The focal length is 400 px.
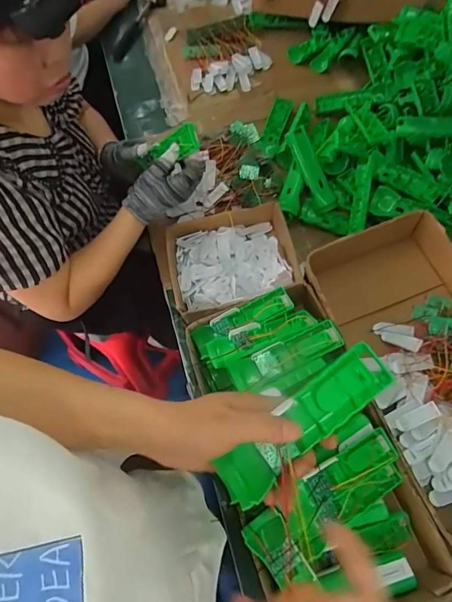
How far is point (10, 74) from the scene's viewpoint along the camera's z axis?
47.2 centimetres

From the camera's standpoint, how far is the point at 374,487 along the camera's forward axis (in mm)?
523

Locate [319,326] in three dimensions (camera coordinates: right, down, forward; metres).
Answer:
(0.136, 0.037, 0.591)

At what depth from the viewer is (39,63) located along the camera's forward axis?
0.462m

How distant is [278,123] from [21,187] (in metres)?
0.587

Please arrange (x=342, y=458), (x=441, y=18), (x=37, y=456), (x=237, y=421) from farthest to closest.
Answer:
(x=441, y=18) > (x=342, y=458) > (x=237, y=421) > (x=37, y=456)

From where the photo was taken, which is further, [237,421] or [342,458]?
[342,458]

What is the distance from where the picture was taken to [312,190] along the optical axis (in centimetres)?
78.2

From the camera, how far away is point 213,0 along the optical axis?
1147 millimetres

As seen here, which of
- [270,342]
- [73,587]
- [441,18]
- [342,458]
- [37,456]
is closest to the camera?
[73,587]

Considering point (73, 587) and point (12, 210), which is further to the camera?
point (12, 210)

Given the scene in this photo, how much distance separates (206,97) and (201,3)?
42.6cm

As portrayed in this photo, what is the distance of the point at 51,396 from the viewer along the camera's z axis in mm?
333

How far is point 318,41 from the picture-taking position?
1.040 meters

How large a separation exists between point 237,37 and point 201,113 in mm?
281

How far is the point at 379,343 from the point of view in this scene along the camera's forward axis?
0.640m

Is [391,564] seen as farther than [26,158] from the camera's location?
No

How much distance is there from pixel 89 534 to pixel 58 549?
2.0cm

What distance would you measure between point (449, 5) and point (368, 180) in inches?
18.83

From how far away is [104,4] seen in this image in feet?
3.704

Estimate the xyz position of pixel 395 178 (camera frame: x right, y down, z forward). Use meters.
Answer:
(0.317, -0.230, 0.752)

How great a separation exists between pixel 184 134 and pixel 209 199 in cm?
21.3

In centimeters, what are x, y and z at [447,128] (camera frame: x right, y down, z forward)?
(38.8, -30.2, 70.4)
